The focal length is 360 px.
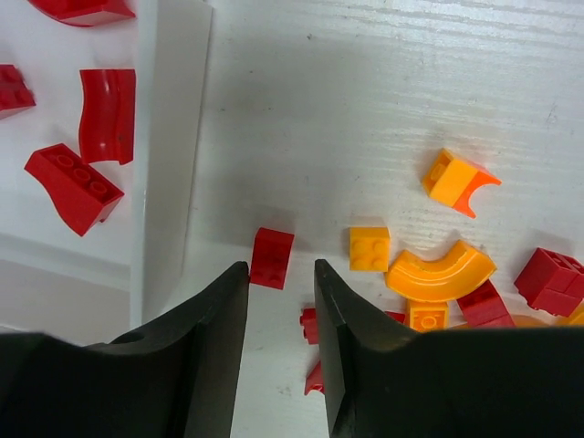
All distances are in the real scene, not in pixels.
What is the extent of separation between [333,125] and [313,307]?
8.6 centimetres

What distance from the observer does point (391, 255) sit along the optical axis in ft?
0.51

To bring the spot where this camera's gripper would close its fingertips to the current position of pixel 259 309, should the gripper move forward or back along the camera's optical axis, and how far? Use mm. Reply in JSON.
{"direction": "forward", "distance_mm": 28}

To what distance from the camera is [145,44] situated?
0.09m

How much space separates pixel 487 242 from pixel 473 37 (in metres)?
0.08

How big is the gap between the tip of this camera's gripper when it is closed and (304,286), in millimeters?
24

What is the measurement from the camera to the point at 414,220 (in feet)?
0.48

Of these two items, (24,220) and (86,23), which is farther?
(24,220)

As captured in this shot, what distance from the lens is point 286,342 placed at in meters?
0.18

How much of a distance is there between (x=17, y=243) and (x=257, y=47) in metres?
0.15

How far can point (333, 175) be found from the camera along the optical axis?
0.472 ft

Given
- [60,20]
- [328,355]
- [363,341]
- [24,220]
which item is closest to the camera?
[363,341]

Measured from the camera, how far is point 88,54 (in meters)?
0.13

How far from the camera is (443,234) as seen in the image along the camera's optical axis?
14.9 cm

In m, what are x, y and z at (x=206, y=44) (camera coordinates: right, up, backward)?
(-0.031, 0.062, -0.125)

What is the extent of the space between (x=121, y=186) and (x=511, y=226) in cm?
16.2

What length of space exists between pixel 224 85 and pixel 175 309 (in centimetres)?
8.4

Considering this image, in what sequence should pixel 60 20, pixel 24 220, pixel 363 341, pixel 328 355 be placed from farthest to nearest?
pixel 24 220 > pixel 60 20 > pixel 328 355 > pixel 363 341

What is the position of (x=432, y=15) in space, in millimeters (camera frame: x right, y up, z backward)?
(45, 68, -117)

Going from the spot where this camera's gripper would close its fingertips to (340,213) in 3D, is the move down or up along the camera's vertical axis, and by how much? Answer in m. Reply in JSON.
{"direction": "up", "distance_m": 0.023}

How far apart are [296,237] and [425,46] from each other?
0.09m

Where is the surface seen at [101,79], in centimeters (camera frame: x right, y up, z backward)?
(-6.8, 5.0, -12.6)

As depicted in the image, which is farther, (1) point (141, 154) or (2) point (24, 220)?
(2) point (24, 220)

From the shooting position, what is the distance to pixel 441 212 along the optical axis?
0.476ft

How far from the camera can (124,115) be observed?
0.421ft

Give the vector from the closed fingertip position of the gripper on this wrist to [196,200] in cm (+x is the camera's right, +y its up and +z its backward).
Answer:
(-3.6, 2.8, -0.3)
